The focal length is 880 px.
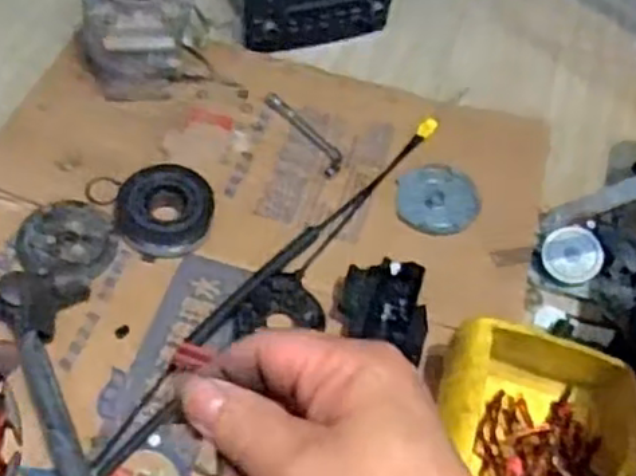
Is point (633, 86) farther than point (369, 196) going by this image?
Yes

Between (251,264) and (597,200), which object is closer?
(597,200)

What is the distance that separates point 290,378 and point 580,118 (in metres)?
0.949

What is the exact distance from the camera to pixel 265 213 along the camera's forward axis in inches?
39.92

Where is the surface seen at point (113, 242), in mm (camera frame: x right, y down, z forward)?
(-225, 4, 961)

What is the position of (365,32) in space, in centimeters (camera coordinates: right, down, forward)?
(6.6, -28.5, 120.9)

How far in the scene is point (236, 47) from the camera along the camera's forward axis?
118.5cm

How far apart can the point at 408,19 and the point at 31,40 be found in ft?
1.699

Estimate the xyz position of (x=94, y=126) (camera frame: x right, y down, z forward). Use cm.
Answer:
(-27.7, -13.8, 107.8)

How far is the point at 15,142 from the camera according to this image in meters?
1.052

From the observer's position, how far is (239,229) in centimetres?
99.6

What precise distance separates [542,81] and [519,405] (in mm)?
507

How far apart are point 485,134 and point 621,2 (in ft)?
1.469

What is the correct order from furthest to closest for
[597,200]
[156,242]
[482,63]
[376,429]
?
[482,63]
[156,242]
[597,200]
[376,429]

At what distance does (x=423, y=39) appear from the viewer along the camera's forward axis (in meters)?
1.208

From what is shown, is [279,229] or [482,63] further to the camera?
[482,63]

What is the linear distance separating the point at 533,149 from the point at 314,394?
853 millimetres

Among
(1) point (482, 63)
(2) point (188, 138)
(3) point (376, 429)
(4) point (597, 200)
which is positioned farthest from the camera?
(1) point (482, 63)

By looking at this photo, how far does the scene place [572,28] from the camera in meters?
1.298

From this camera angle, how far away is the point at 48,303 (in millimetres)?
868

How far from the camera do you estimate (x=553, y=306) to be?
100.0 cm

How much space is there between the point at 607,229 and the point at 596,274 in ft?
0.173

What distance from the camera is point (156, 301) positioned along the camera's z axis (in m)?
0.931
